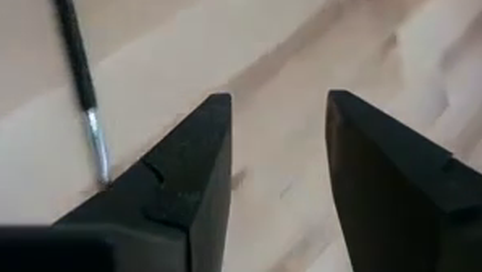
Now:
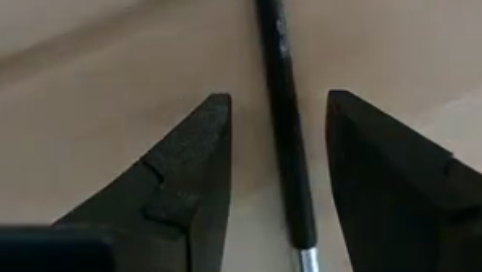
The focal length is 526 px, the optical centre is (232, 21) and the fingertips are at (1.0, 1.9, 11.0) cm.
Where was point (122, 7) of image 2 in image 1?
out of view
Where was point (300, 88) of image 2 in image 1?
[82, 23]
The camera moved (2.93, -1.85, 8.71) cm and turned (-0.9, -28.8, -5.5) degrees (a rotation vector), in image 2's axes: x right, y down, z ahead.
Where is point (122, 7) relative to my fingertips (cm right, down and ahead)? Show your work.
Match in image 1: out of view, so can't triangulate
Depth ≈ 10.4 cm
Right of the camera = (x − centre x) × depth ÷ focal length = (122 − 232) × 10.4 ÷ 526 = -2.2 cm
Down from the camera = (y − centre y) × depth ÷ focal length = (7 − 21) × 10.4 ÷ 526 = -0.3 cm
Offset = (right, down, depth) − fingertips = (-2.2, -0.3, 10.4) − (1.0, 1.9, 11.0) = (-3.2, -2.2, -0.6) cm
Between the fingers? no
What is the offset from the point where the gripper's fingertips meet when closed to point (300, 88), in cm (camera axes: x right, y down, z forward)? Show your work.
Match in image 1: (82, 23)
Lens distortion: small
Corrected for the turn = (82, 23) rotated by (0.9, 28.8, 5.5) degrees = (353, 13)
Disparity in y = 13 − 88 = -75 px
Pixels from centre = 13 − 21 = -8 px
Depth = (focal length × move down − pixels from centre × move ahead) ÷ disparity = (526 × (-1.85) − (-8) × 8.71) ÷ (-75) = (-973.1 − (-69.68)) ÷ (-75) = -903.42 ÷ (-75) = 12.0 cm
Right of the camera = (x − centre x) × depth ÷ focal length = (300 − 232) × 12.0 ÷ 526 = 1.6 cm
Down from the camera = (y − centre y) × depth ÷ focal length = (88 − 21) × 12.0 ÷ 526 = 1.5 cm
Offset = (right, down, depth) − fingertips = (1.6, 1.5, 12.0) − (1.0, 1.9, 11.0) = (0.6, -0.4, 1.0) cm
Between the fingers? maybe
